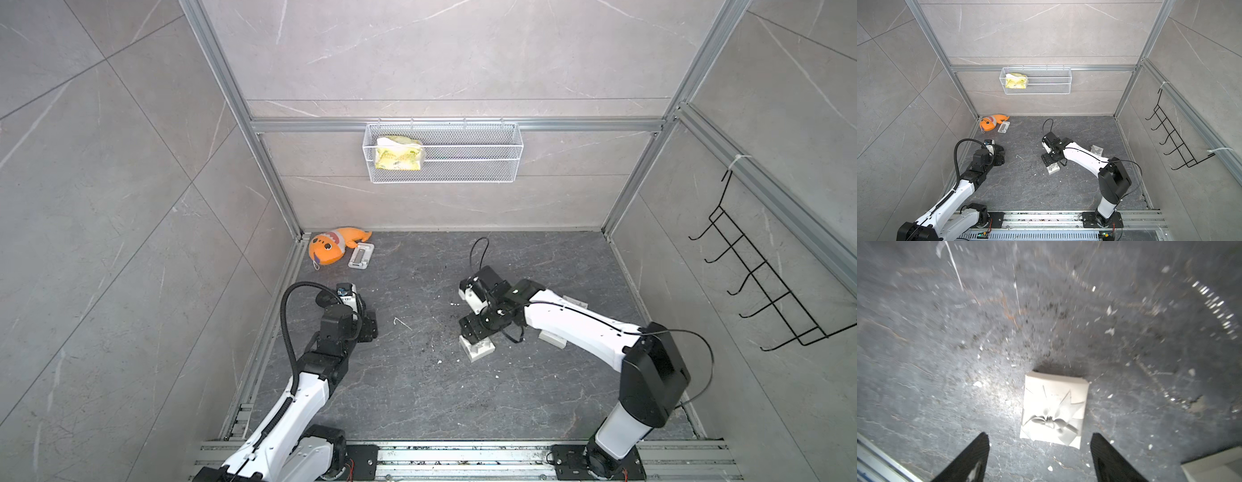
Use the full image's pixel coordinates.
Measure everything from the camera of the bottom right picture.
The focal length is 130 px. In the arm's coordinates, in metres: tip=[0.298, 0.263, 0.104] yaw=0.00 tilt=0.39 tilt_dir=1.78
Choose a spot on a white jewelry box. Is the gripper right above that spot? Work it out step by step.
White jewelry box: pixel (1054, 408)
Going straight down, the gripper lands at: (1051, 407)
Gap right in the picture ≈ 0.003 m
Gap up in the picture ≈ -0.001 m
Picture right, in the arm's axes = (cos(yaw), sin(yaw)) = (cos(0.00), sin(0.00)) = (1.000, 0.000)
Picture up, in the arm's axes = (-sin(yaw), cos(yaw)) = (0.000, 1.000)
Move = gap right × picture right + gap up × picture up = 0.003 × (1.000, 0.000) + (-0.001) × (0.000, 1.000) = (0.003, -0.001) m
New position = tip + move = (0.298, 0.263) + (0.003, -0.001) = (0.301, 0.262) m
Distance to move = √(0.003² + (-0.001)²) = 0.003 m
Lined up (within 0.02 m)? 0.003 < 0.02, so yes
